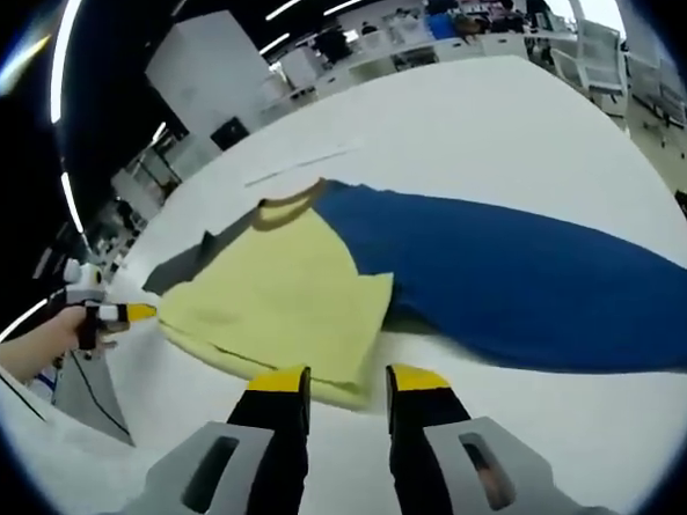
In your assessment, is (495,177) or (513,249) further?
(495,177)

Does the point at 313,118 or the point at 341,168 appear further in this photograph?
the point at 313,118

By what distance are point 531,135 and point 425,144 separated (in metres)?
0.144

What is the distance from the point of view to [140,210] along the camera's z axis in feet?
12.399

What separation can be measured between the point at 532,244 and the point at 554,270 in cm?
2.7

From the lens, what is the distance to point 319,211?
285mm

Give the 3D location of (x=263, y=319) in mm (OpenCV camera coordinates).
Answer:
(-74, 58, 215)

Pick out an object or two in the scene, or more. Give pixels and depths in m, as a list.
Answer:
- thin pale strip [299, 160]: 0.452 m

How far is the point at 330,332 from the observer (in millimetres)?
170

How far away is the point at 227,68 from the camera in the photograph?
2176 mm

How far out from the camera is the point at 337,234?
24.2 cm

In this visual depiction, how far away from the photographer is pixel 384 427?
0.118 meters

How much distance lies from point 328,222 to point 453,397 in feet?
0.713

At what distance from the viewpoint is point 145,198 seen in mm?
3844

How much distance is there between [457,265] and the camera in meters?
0.160

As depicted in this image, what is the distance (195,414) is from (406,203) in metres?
0.306

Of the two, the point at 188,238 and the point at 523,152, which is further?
the point at 188,238

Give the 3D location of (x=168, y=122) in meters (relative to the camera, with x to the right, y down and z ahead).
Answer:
(-2.607, -2.021, 2.541)
